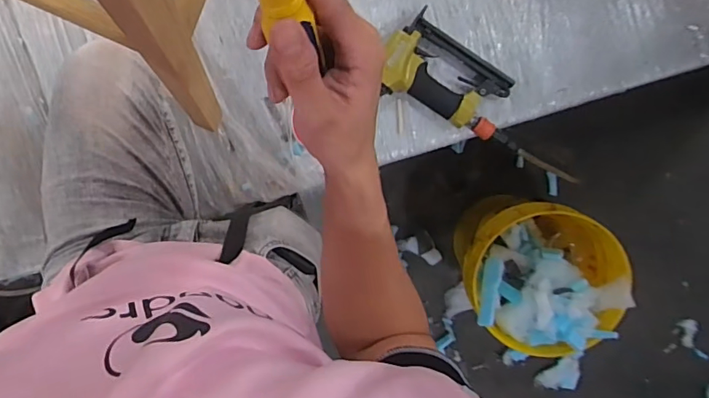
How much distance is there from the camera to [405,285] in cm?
43.7

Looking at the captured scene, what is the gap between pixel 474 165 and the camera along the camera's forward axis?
139.4 centimetres

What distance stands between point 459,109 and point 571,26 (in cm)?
20.3

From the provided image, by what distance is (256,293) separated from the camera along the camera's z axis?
1.515ft

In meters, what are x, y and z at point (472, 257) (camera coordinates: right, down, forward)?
(0.253, 0.125, 1.109)

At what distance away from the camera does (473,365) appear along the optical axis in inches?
59.69

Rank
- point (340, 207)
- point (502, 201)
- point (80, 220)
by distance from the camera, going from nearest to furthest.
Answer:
point (340, 207) → point (80, 220) → point (502, 201)

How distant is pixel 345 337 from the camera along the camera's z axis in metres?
0.45

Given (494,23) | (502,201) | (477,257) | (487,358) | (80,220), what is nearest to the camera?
(80,220)

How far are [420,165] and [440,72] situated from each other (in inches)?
24.10

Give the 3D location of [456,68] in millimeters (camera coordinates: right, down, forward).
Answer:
(153, -198, 756)

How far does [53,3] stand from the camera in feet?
1.34

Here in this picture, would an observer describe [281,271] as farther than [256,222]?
No

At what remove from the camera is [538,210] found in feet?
3.68

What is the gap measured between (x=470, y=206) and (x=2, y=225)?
108.3 cm

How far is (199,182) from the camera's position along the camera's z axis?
0.79 metres

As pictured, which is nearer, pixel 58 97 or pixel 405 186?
pixel 58 97

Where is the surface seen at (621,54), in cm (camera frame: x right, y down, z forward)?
(39.9, -21.8, 77.7)

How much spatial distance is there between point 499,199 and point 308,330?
3.076ft

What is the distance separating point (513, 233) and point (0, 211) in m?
1.04

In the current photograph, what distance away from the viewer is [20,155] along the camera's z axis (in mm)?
778

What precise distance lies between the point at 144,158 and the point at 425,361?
1.455 ft
